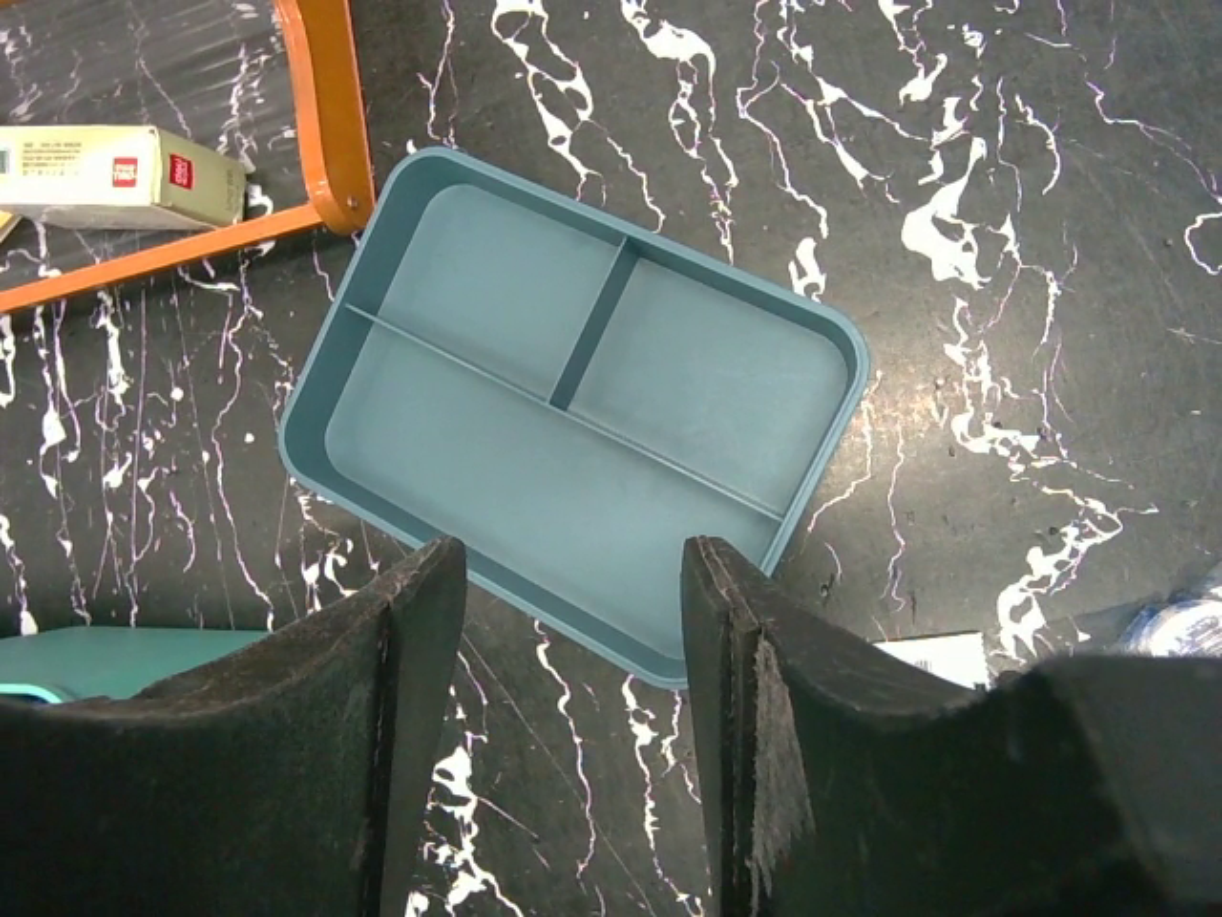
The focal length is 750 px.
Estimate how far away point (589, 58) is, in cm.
32.9
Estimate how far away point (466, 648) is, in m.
0.33
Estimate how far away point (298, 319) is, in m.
0.36
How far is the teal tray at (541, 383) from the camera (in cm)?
30.3
